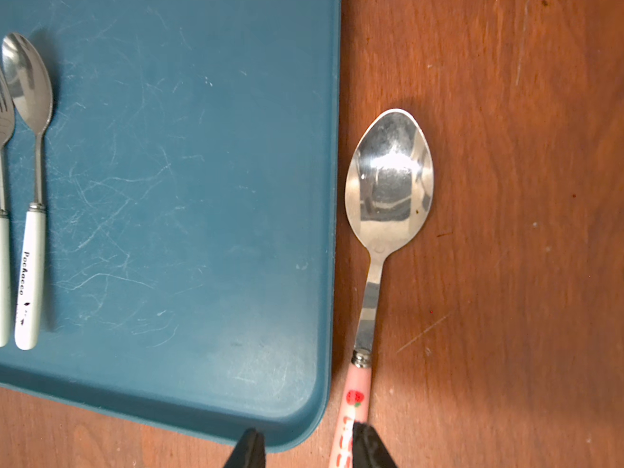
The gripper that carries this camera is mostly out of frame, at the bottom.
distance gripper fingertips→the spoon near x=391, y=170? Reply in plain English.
The gap from the gripper tips to the spoon near x=391, y=170 is around 93 millimetres.

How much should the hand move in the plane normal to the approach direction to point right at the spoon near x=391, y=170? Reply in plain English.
To center the spoon near x=391, y=170 on the tool axis, the gripper moves 29 millimetres to the right and 64 millimetres up.

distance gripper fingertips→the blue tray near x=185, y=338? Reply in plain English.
The gap from the gripper tips to the blue tray near x=185, y=338 is around 100 millimetres.

